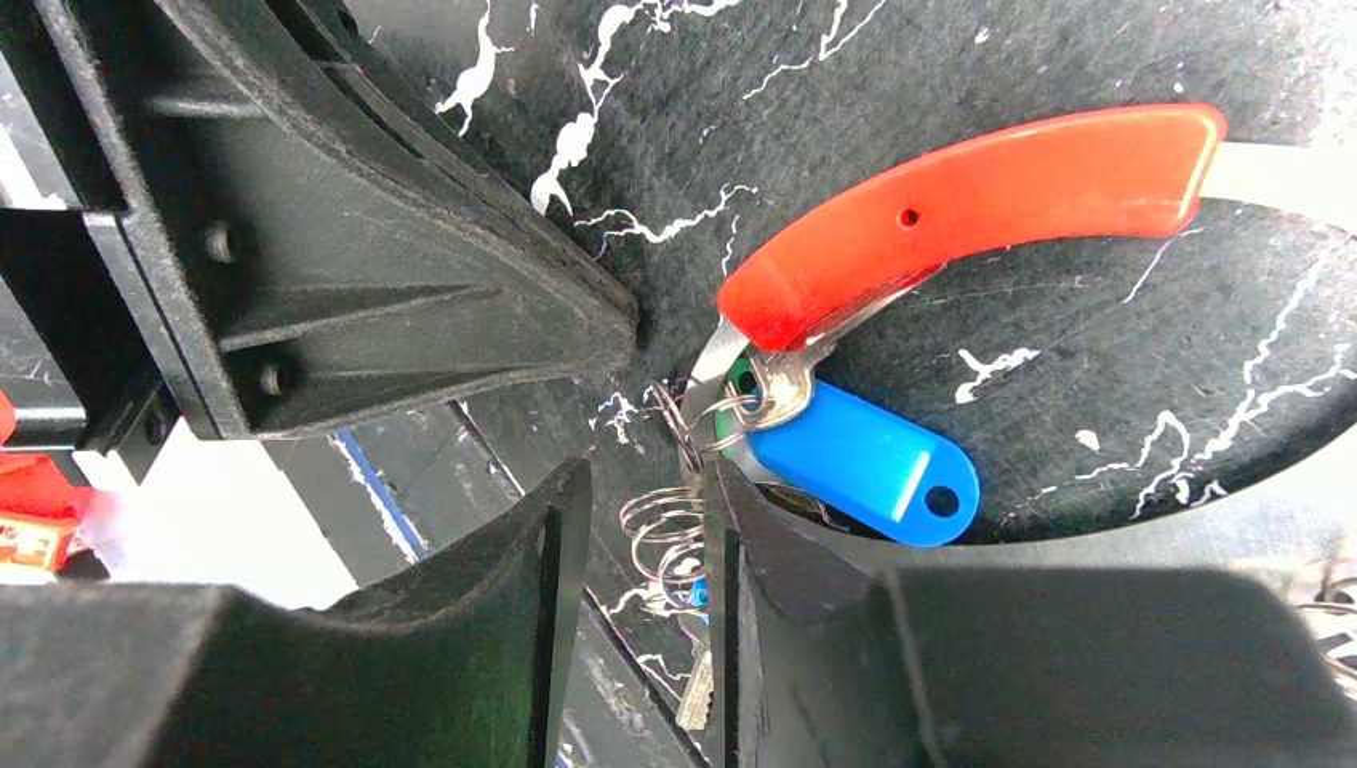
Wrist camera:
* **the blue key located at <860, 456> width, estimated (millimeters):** 21
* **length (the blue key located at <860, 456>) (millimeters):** 39
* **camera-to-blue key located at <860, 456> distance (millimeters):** 133
